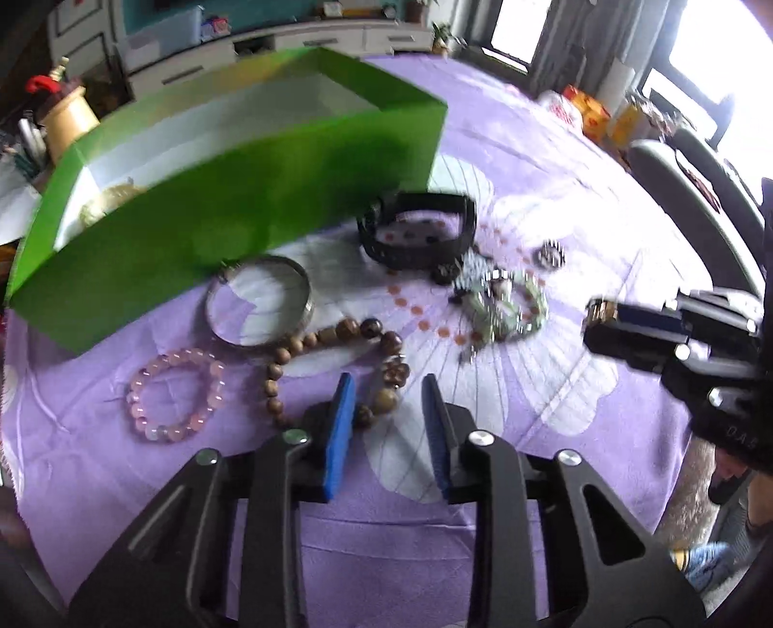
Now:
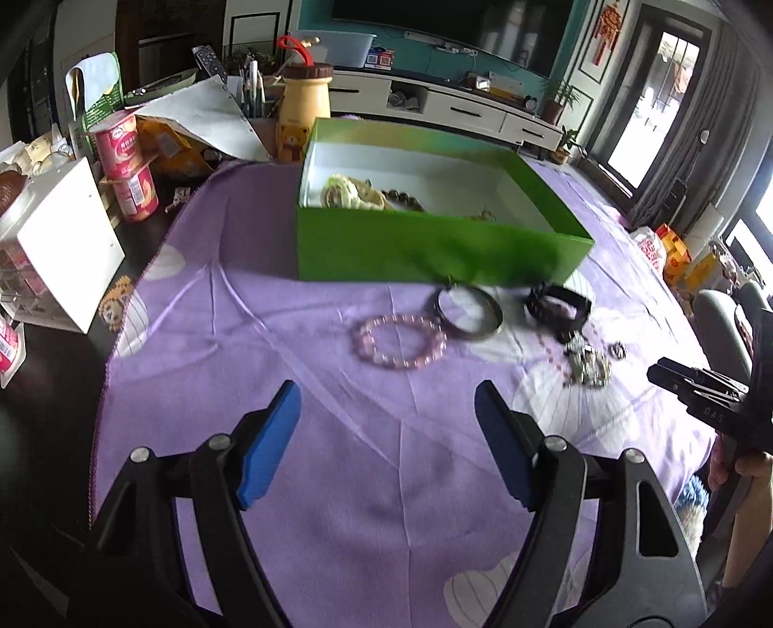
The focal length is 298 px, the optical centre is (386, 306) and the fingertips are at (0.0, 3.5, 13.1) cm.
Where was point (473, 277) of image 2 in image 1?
[266, 239]
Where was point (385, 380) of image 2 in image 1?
[170, 461]
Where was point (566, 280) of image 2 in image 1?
[430, 177]
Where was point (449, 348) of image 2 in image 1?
[234, 380]
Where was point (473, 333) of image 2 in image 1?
[267, 338]
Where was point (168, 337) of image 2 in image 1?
out of view
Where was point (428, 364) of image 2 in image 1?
[207, 422]
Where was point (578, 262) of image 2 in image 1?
[437, 142]
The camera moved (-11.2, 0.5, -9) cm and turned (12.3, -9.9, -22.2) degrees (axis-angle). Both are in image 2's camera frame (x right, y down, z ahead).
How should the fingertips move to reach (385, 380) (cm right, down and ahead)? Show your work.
In image 1: (170, 461)
Lens distortion: too large to triangulate
Depth ~ 19.5 cm
Right of the camera ~ -0.1 cm
Down from the camera ~ 5.0 cm
Offset = (right, down, depth) - fingertips = (-0.1, 5.0, 19.5) - (0.0, 3.5, 13.1) = (-0.1, 1.5, 6.4) cm
Would the fingertips close on that exact spot? no
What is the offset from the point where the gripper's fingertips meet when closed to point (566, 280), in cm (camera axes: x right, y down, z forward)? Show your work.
In image 1: (430, 177)
Lens distortion: too large to triangulate
Depth ~ 28.0 cm
Right of the camera ~ 19.5 cm
Down from the camera ~ -2.8 cm
Offset = (right, down, depth) - fingertips = (19.5, -2.8, 28.0) - (0.0, 3.5, 13.1) = (19.5, -6.3, 14.9) cm
Would the fingertips close on that exact spot? no
